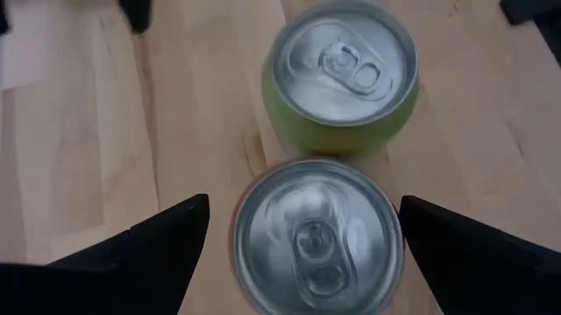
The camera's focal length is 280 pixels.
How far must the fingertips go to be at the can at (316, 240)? My estimate: 0.7 inches.
